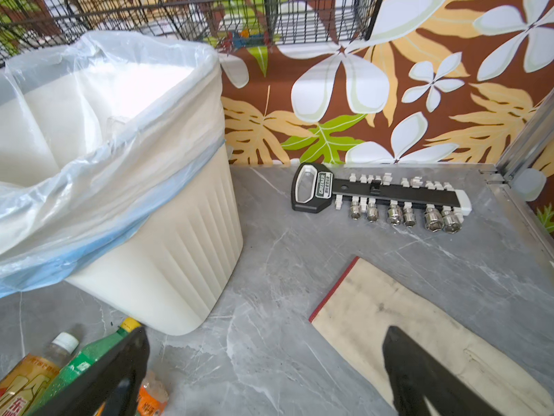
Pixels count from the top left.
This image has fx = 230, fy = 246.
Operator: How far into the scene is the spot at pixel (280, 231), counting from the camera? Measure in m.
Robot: About 0.447 m from the camera.
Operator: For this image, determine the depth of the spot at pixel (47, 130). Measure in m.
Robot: It's about 0.268 m away.
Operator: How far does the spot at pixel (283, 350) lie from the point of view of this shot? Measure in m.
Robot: It's 0.324 m away.
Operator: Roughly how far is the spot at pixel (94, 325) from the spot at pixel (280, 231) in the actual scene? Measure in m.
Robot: I get 0.339 m.
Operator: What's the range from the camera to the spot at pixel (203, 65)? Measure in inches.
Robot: 7.7 in.
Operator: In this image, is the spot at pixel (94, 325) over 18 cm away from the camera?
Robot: yes
